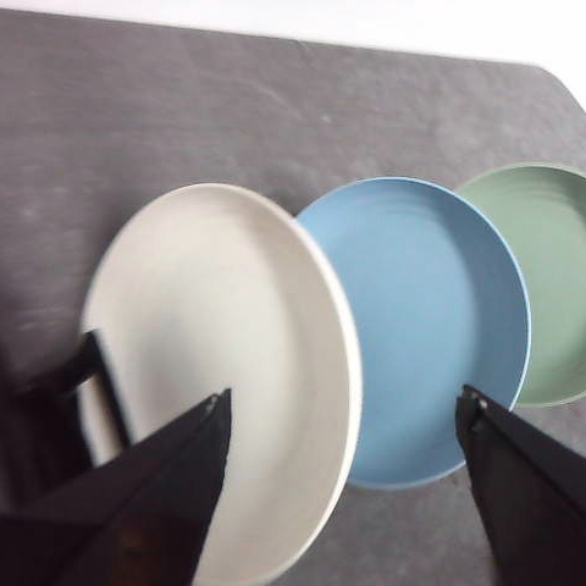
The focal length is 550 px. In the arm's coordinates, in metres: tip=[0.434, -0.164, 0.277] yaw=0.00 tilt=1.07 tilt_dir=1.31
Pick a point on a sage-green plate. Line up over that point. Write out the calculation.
Sage-green plate: pixel (579, 247)
Spot straight below the gripper: below the picture
Offset right in the picture ≈ 0.267 m
Offset up in the picture ≈ 0.250 m
Picture right, in the arm's axes = (cos(yaw), sin(yaw)) = (cos(0.00), sin(0.00)) = (1.000, 0.000)
Picture up, in the arm's axes = (-sin(yaw), cos(yaw)) = (0.000, 1.000)
Move = offset right × picture right + offset up × picture up = 0.267 × (1.000, 0.000) + 0.250 × (0.000, 1.000) = (0.267, 0.250) m
Goal = tip + move = (0.434, -0.164) + (0.267, 0.250) = (0.701, 0.086) m
Distance to move = √(0.267² + 0.250²) = 0.366 m
Lined up before the move (within 0.02 m)? 0.366 ≥ 0.02, so no
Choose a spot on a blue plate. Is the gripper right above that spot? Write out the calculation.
Blue plate: pixel (430, 275)
Spot straight below the gripper: below the picture
Offset right in the picture ≈ 0.121 m
Offset up in the picture ≈ 0.176 m
Picture right, in the arm's axes = (cos(yaw), sin(yaw)) = (cos(0.00), sin(0.00)) = (1.000, 0.000)
Picture up, in the arm's axes = (-sin(yaw), cos(yaw)) = (0.000, 1.000)
Move = offset right × picture right + offset up × picture up = 0.121 × (1.000, 0.000) + 0.176 × (0.000, 1.000) = (0.121, 0.176) m
Goal = tip + move = (0.434, -0.164) + (0.121, 0.176) = (0.555, 0.012) m
Distance to move = √(0.121² + 0.176²) = 0.214 m
Lined up (within 0.02 m)? 0.214 ≥ 0.02, so no
